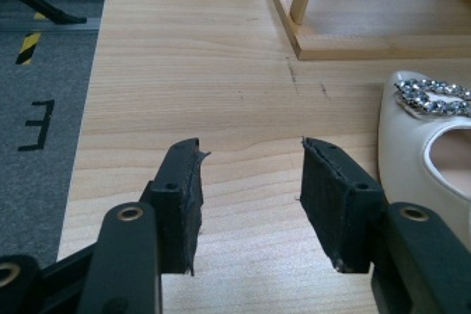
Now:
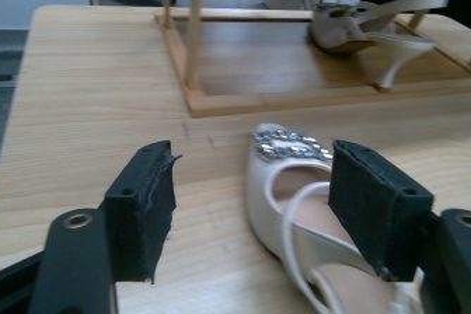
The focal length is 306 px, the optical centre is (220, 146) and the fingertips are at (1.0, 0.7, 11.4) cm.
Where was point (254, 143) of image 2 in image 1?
[395, 95]
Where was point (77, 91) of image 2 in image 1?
[166, 21]
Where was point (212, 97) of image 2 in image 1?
[324, 37]
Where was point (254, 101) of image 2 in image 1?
[378, 45]
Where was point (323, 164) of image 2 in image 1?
out of view
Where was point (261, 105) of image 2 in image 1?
[387, 51]
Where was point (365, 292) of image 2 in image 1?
out of view
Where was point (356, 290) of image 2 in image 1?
out of view
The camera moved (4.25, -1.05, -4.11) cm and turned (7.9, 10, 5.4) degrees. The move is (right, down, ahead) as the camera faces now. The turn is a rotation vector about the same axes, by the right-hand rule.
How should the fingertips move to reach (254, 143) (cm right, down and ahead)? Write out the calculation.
Same point in image 1: (395, 95)
Lens distortion: small
Without the rotation = (395, 95) rotated by (-7.9, -10, -5.4) degrees = (325, 128)
Disparity in x = 325 - 254 = 71 px
Pixels from centre = 325 - 220 = 105 px
Depth = (focal length * move right - pixels from centre * move ahead) / disparity = (306 * 4.25 - 105 * (-4.11)) / 71 = (1300.5 - (-431.55)) / 71 = 1732.05 / 71 = 24.4 cm
Right of the camera = (x - centre x) * depth / focal length = (254 - 220) * 24.4 / 306 = 2.7 cm
Down from the camera = (y - centre y) * depth / focal length = (143 - 146) * 24.4 / 306 = -0.2 cm
From the fingertips = (right, down, depth) - fingertips = (2.7, -0.2, 24.4) - (1.0, 0.7, 11.4) = (1.7, -0.9, 13.0) cm
Is that point where the fingertips would close? no
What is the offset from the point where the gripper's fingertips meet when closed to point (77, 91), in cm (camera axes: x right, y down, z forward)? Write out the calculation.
Same point in image 1: (166, 21)
Lens distortion: small
Without the rotation = (166, 21) rotated by (-7.9, -10, -5.4) degrees = (103, 71)
Disparity in x = 103 - 77 = 26 px
Pixels from centre = 103 - 220 = -117 px
Depth = (focal length * move right - pixels from centre * move ahead) / disparity = (306 * 4.25 - (-117) * (-4.11)) / 26 = (1300.5 - 480.87) / 26 = 819.63 / 26 = 31.5 cm
Right of the camera = (x - centre x) * depth / focal length = (77 - 220) * 31.5 / 306 = -14.7 cm
Down from the camera = (y - centre y) * depth / focal length = (91 - 146) * 31.5 / 306 = -5.7 cm
From the fingertips = (right, down, depth) - fingertips = (-14.7, -5.7, 31.5) - (1.0, 0.7, 11.4) = (-15.7, -6.4, 20.1) cm
Is that point where the fingertips would close? no
